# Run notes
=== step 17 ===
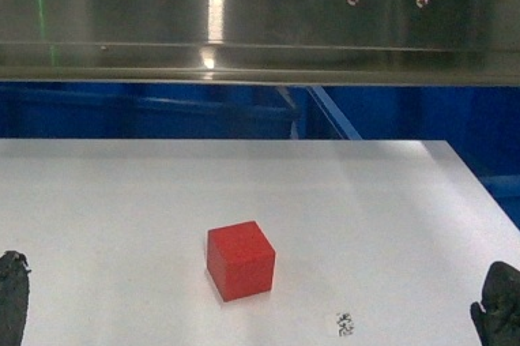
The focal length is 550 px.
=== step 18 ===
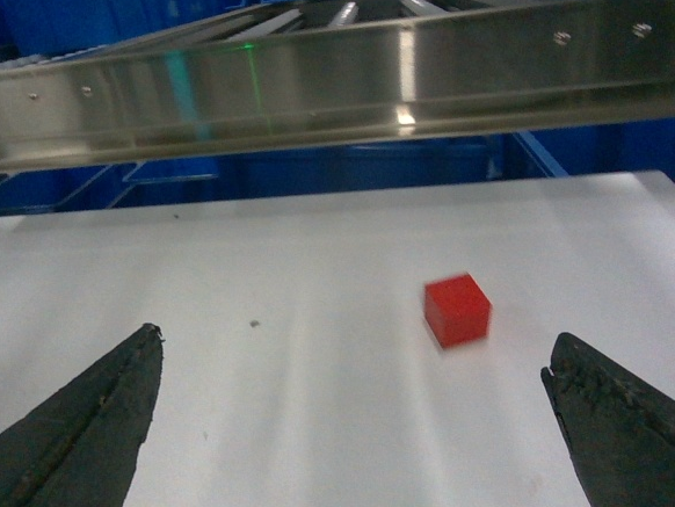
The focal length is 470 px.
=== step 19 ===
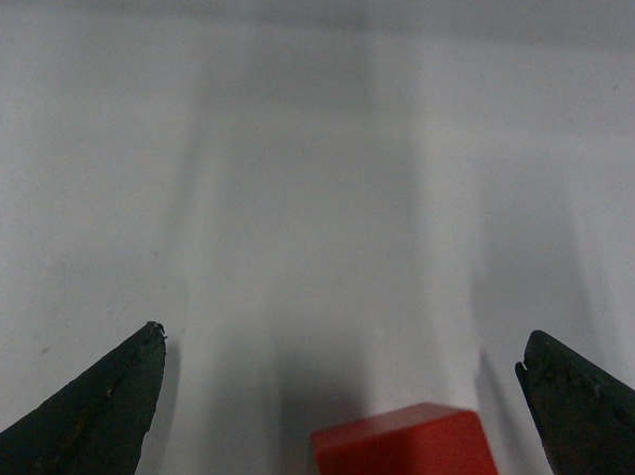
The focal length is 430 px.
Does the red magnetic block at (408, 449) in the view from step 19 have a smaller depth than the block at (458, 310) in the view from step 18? Yes
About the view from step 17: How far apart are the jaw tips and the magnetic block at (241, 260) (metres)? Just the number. 0.256
